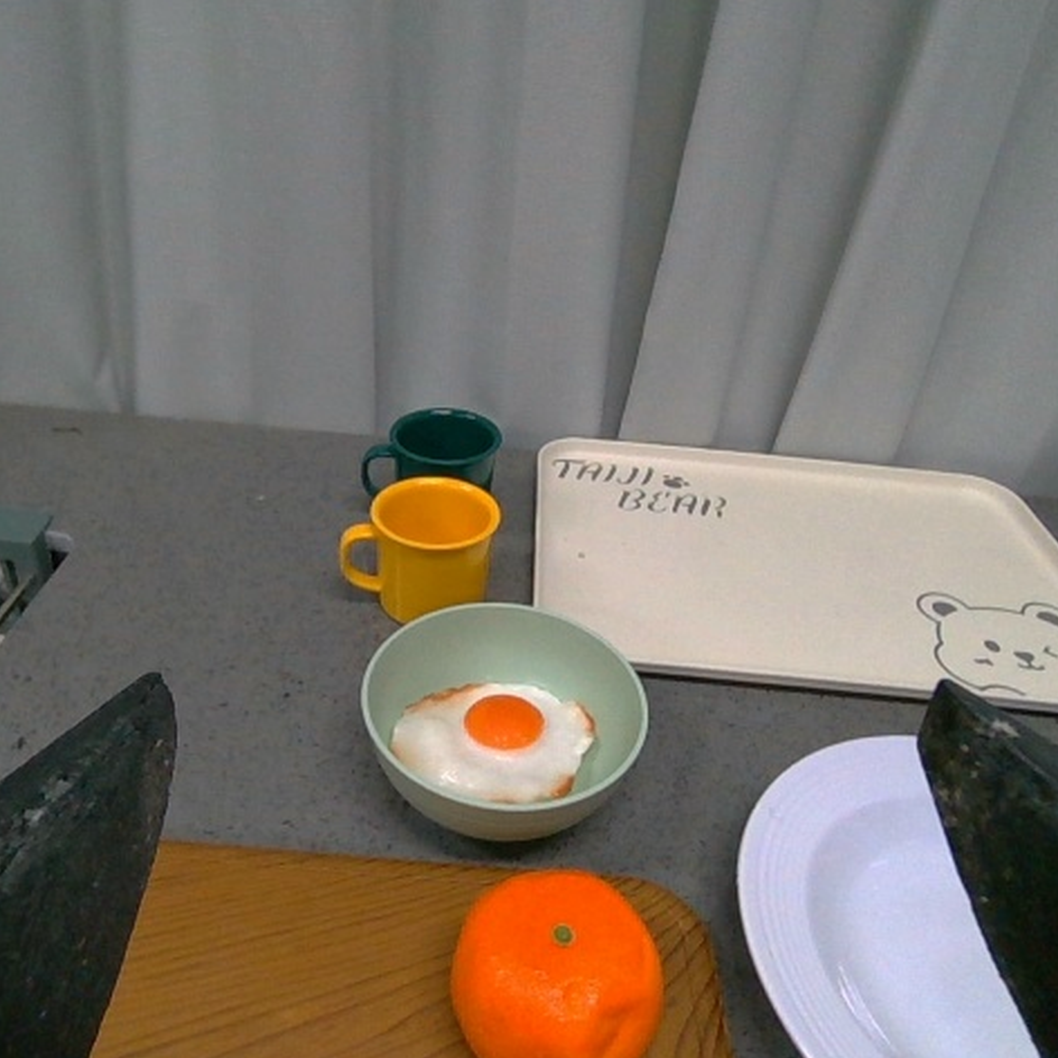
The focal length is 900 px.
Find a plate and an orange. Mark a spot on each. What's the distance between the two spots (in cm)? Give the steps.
Plate: pixel (879, 978), depth ~ 36.6 cm
Orange: pixel (557, 973), depth ~ 29.7 cm
Difference in the image plane ~ 14.6 cm
Depth difference = 36.6 - 29.7 = 6.9 cm
Total distance = sqrt(difference in the image plane**2 + depth difference**2) = sqrt(14.6**2 + 6.9**2) = 16.1 cm
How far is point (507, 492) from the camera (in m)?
0.698
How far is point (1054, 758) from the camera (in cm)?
8.3
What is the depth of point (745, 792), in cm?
45.3
